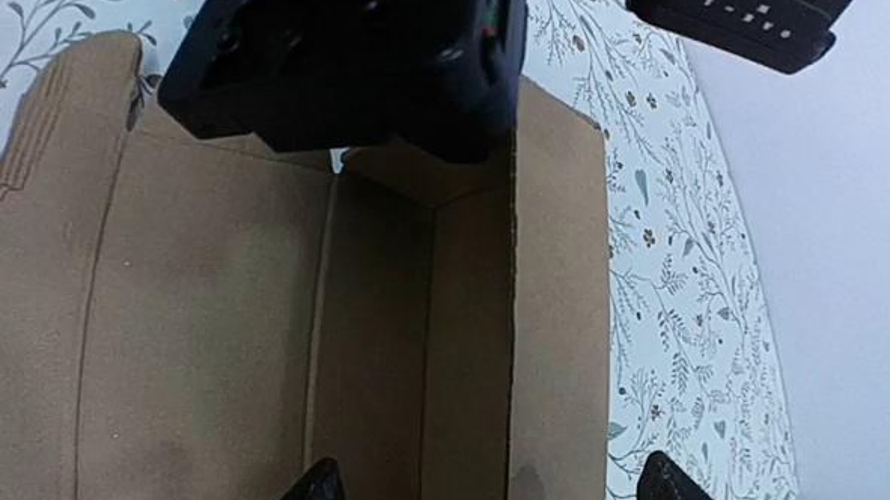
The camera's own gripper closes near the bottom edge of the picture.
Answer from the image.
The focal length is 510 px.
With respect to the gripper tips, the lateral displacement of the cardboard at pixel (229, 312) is ten centimetres to the left.
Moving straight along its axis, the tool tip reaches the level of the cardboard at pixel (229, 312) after nine centimetres.
